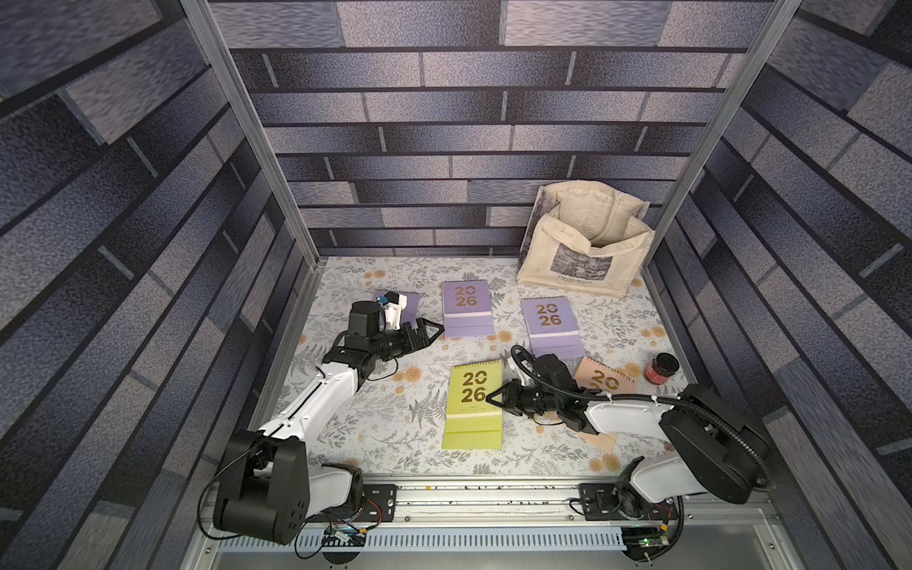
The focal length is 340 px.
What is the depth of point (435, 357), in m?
0.984
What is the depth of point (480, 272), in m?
1.196
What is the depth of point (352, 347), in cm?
67.6
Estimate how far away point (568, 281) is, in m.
1.112
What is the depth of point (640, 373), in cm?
95.9
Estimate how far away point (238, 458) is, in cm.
40.6
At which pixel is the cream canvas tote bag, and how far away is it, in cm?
(588, 235), 115.0 cm
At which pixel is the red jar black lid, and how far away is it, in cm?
(660, 368), 87.9 cm
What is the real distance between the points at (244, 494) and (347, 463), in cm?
42.4
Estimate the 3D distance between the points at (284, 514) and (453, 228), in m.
0.932
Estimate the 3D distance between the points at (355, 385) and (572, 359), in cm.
63.1
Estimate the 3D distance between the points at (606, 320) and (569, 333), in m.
0.141
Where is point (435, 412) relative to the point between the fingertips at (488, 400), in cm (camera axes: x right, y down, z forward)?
-13.3, 4.1, 3.2
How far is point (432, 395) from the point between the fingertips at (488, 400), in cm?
15.8
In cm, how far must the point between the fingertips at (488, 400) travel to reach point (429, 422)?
16.0
